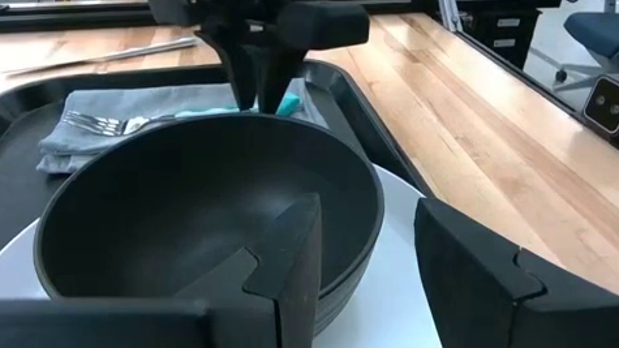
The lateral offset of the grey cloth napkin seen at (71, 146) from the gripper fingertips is 8.8 inches left.
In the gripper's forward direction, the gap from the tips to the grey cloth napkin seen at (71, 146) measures 8.8 inches.
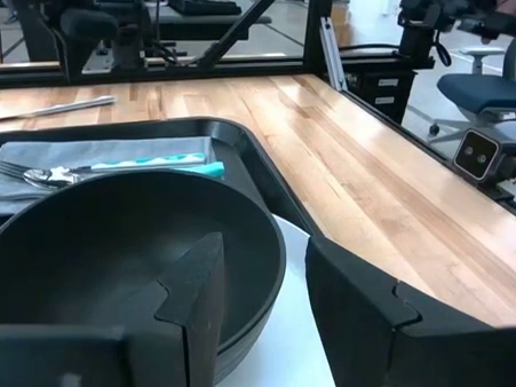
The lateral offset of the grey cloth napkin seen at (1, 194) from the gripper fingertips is 8.9 inches left.
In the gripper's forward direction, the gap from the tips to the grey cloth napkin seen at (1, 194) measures 8.7 inches.
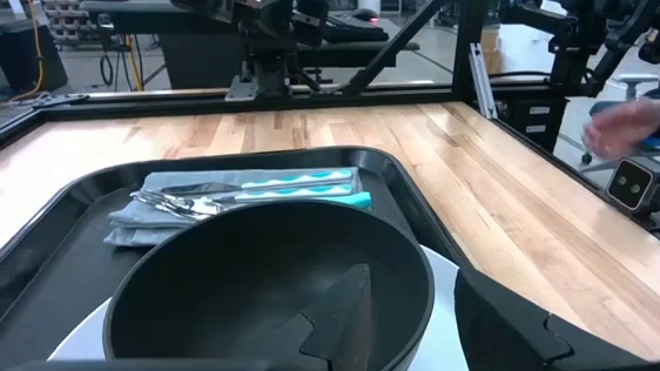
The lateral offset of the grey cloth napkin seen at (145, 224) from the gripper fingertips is 8.9 inches left.
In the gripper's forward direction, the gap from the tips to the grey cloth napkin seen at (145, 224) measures 8.8 inches.
